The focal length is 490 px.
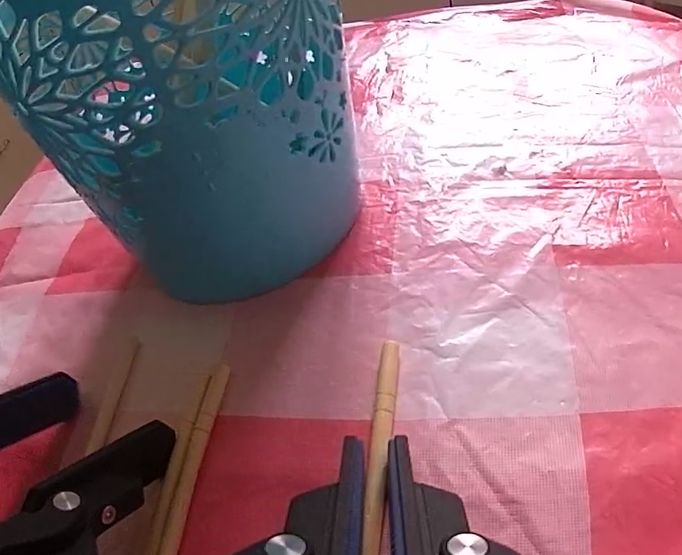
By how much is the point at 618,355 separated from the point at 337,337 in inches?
3.51

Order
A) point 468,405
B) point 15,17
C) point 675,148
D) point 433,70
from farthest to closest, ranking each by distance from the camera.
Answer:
point 433,70 → point 675,148 → point 468,405 → point 15,17

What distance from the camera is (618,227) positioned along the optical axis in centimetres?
16.0

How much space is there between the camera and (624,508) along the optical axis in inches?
3.86

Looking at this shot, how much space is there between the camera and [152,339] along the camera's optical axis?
0.577 ft

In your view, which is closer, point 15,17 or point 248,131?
point 15,17

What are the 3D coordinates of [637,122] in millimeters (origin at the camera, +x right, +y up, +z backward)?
(141, 80, -198)

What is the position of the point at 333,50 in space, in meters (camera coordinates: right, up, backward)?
(-0.003, 0.072, -0.143)

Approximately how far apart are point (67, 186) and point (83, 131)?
191 millimetres

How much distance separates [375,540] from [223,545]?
4.4 cm

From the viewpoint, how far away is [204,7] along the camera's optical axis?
10.1cm

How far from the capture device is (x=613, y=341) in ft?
0.430

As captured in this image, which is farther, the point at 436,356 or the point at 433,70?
the point at 433,70

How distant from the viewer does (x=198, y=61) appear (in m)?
0.110

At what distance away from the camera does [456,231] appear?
0.175m

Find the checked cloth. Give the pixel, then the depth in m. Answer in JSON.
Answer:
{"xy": [615, 277], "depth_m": 0.146}

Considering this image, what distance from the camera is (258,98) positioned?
127 millimetres

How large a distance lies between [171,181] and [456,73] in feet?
0.616
